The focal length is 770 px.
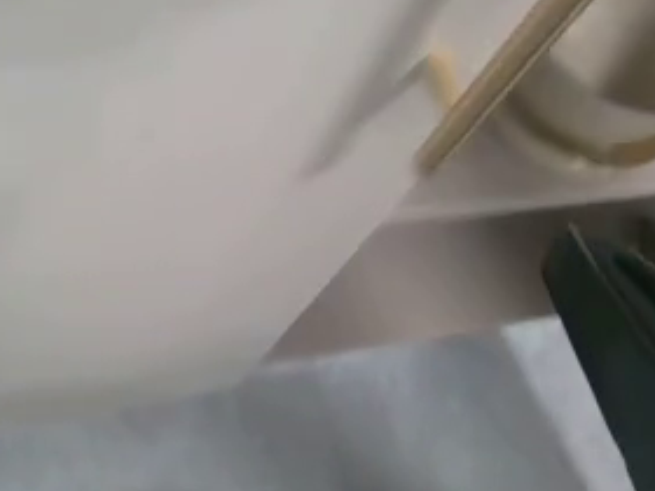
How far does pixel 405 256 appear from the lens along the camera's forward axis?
782mm

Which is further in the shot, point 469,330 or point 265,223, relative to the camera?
point 469,330

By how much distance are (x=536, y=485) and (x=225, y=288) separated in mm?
580

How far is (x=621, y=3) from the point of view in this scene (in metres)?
0.563

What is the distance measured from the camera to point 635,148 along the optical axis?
0.526 m

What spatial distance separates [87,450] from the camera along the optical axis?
718 millimetres

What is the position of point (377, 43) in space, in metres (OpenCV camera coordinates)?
(0.015, -0.067, 0.264)

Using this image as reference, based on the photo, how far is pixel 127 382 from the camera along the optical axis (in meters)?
0.571

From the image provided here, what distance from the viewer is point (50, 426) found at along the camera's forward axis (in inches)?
27.98

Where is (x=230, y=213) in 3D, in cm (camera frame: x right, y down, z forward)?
(-4.5, -1.4, 34.6)

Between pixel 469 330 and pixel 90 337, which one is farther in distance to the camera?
pixel 469 330

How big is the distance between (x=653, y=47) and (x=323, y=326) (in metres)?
0.348

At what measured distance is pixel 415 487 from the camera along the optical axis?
2.721ft

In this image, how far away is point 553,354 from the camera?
3.152 ft

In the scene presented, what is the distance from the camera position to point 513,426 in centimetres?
90.1

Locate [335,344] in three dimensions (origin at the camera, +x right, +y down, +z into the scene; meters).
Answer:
(0.006, 0.094, 0.723)

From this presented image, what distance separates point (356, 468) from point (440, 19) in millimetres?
631

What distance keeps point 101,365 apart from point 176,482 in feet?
0.908

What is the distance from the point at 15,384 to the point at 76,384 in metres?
0.052

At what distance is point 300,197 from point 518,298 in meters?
0.504
